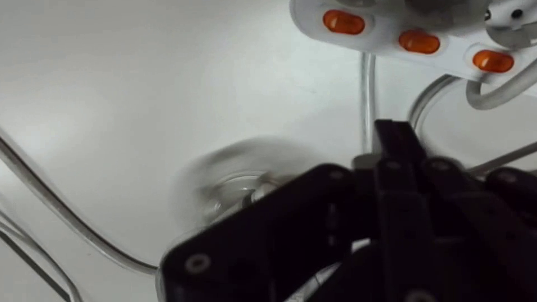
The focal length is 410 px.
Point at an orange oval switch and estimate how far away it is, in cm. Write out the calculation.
Pixel: (344, 23)
Edge pixels: (322, 18), (365, 27)
Size in pixels = √((365 − 322)² + (27 − 18)²) = 44 px
Actual size ≈ 2.3 cm
Distance from the camera = focal length × actual size ÷ size in pixels = 410 × 2.3 ÷ 44 = 21.4 cm
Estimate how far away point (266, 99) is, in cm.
29.9
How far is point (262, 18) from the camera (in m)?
0.27
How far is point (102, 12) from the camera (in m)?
0.28
